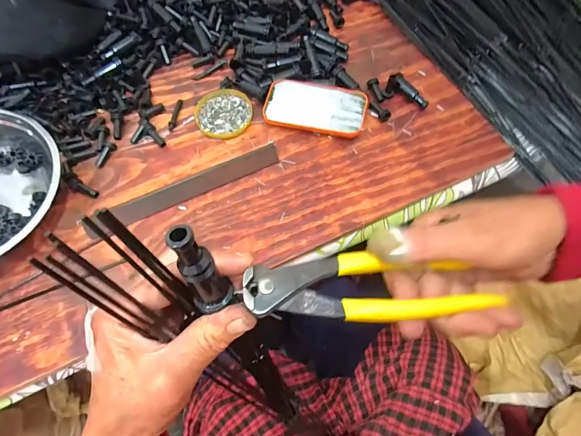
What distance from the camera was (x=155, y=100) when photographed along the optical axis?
21.71 inches

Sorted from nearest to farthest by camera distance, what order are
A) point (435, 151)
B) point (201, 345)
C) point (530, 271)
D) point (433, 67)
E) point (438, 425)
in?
point (201, 345), point (530, 271), point (438, 425), point (435, 151), point (433, 67)

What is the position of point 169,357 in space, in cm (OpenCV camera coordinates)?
(-6.8, 7.9, 19.9)

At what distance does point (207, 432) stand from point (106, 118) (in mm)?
500

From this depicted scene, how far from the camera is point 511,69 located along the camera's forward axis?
55.0 cm

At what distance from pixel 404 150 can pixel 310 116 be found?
0.143 meters

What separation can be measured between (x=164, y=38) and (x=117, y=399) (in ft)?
1.845

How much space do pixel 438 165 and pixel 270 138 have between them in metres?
0.240

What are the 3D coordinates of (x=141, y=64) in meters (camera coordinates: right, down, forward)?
(-0.241, -0.248, 0.572)

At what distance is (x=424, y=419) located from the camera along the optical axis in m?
0.421

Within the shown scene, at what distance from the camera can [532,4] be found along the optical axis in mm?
554

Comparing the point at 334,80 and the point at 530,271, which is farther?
the point at 334,80

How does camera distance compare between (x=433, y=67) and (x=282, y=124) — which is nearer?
(x=282, y=124)

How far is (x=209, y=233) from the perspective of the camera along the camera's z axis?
0.458 m

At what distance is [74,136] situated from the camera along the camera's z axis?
52.4cm

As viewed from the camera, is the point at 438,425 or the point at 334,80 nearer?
the point at 438,425

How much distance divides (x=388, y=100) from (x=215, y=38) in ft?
1.009

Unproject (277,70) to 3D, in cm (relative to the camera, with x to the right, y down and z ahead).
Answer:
(-2.1, -22.9, 55.0)

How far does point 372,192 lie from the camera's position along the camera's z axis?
0.476m

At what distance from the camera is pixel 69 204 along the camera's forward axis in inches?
19.06

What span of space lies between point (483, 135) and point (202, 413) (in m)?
0.591

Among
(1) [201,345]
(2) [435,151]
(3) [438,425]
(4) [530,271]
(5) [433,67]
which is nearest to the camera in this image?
(1) [201,345]

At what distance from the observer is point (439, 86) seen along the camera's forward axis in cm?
55.1
